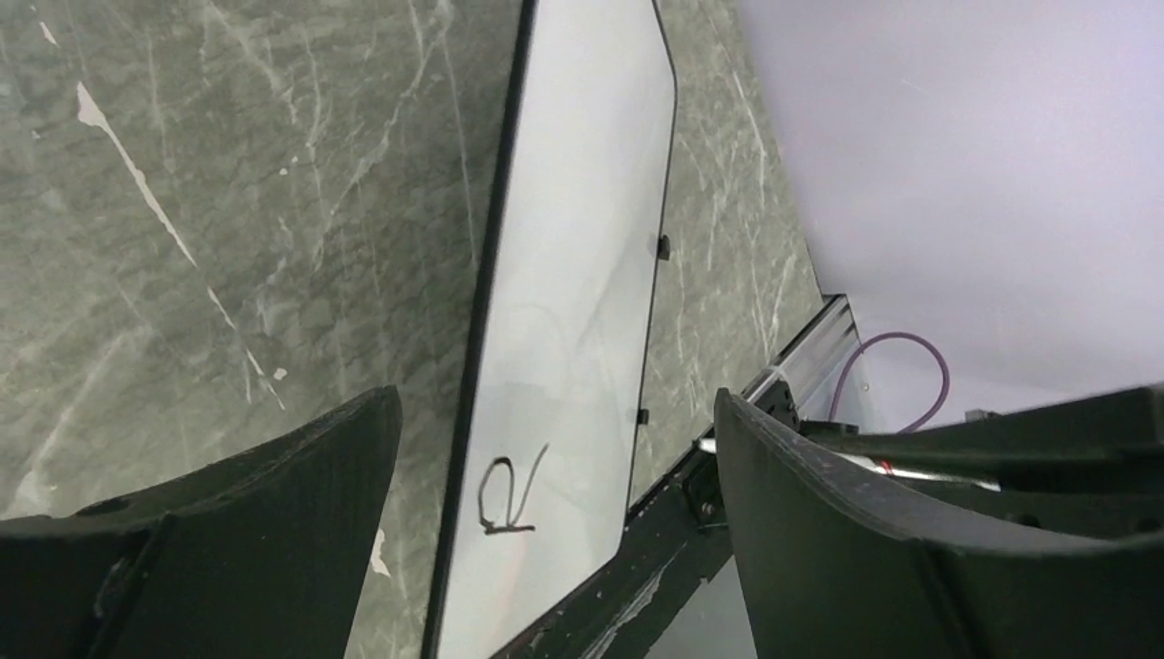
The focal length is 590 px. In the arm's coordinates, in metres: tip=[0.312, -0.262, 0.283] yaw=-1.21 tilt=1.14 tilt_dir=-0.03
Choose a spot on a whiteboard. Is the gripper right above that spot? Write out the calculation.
Whiteboard: pixel (577, 247)
Going straight down, the gripper lands at: (286, 396)
Gap right in the image ~ 0.103 m
Gap up in the image ~ 0.081 m
Image right, in the arm's axes = (cos(yaw), sin(yaw)) = (cos(-1.21), sin(-1.21)) = (0.353, -0.936)
Image up, in the arm's axes = (-sin(yaw), cos(yaw)) = (0.936, 0.353)
Move = gap right * image right + gap up * image up = 0.103 * (0.353, -0.936) + 0.081 * (0.936, 0.353) = (0.112, -0.068) m
Goal = tip + move = (0.312, -0.262) + (0.112, -0.068) = (0.424, -0.330) m
Length of the move = sqrt(0.112**2 + (-0.068)**2) = 0.131 m
Lined up (within 0.02 m)? 0.131 >= 0.02, so no
